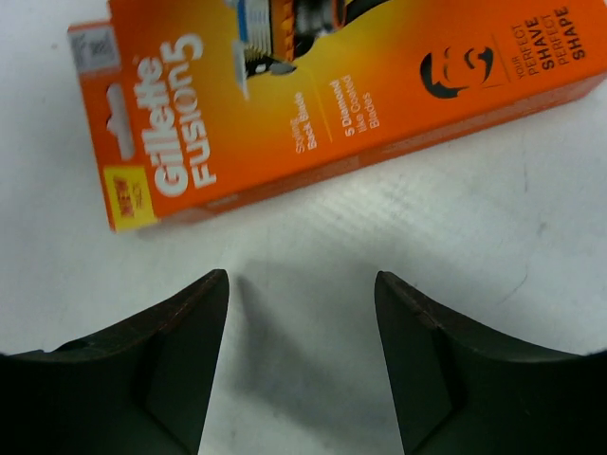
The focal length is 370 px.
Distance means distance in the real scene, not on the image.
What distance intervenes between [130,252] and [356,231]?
0.347ft

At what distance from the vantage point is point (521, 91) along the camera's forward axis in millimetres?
127

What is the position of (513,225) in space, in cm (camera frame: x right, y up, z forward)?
(8.5, 0.0, 14.8)

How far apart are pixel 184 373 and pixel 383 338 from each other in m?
0.070

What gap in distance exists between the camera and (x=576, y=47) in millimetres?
125

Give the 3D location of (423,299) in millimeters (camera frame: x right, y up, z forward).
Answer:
(35, -21, 107)

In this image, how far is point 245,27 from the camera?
14.7 centimetres

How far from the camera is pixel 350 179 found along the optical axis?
160 mm

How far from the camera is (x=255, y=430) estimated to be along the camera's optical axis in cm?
15.9

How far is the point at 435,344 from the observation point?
0.262 feet

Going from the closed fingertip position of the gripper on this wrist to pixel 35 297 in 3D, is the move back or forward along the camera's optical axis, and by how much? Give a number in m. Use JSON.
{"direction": "forward", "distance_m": 0.033}

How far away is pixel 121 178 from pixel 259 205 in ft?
0.188

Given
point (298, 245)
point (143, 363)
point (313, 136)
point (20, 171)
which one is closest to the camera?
point (143, 363)

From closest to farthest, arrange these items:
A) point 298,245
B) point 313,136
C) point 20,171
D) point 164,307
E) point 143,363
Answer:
point 143,363, point 164,307, point 313,136, point 298,245, point 20,171

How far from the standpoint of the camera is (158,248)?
17.3 cm

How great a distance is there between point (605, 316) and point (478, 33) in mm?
115

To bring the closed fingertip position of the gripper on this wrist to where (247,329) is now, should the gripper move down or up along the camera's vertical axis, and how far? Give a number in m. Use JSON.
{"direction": "down", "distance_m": 0.026}

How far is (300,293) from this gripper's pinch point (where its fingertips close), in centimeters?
1.5

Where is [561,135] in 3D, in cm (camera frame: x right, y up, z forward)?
(10.4, 3.6, 14.7)

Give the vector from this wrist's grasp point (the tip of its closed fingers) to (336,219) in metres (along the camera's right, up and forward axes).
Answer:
(0.018, 0.022, 0.011)

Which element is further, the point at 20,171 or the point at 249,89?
the point at 20,171

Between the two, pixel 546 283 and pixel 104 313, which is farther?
pixel 104 313

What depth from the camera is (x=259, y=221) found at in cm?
16.6

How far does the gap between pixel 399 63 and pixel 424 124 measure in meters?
0.025

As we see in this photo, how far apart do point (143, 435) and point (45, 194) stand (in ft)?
0.518

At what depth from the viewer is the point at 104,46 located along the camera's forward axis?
0.156 metres

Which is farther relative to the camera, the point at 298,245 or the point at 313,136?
the point at 298,245
